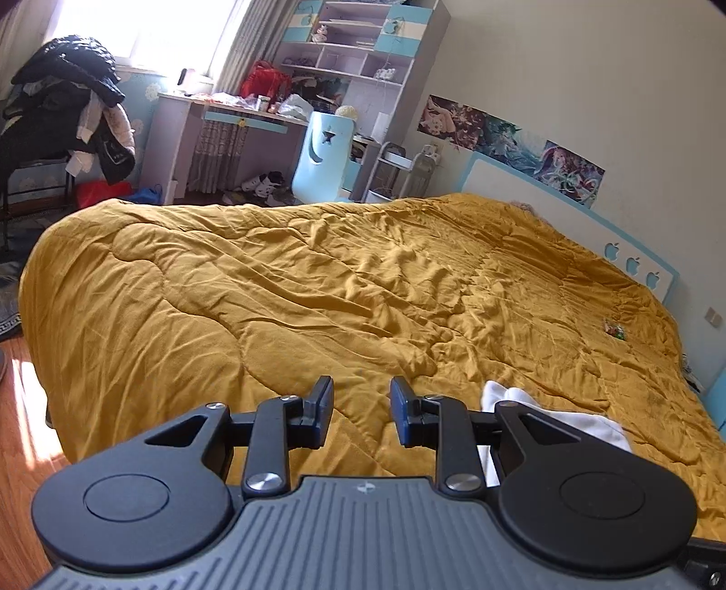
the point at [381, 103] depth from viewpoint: 1.86m
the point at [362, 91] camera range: 1.95m
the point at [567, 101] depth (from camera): 1.49m
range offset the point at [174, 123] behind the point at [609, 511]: 1.38m
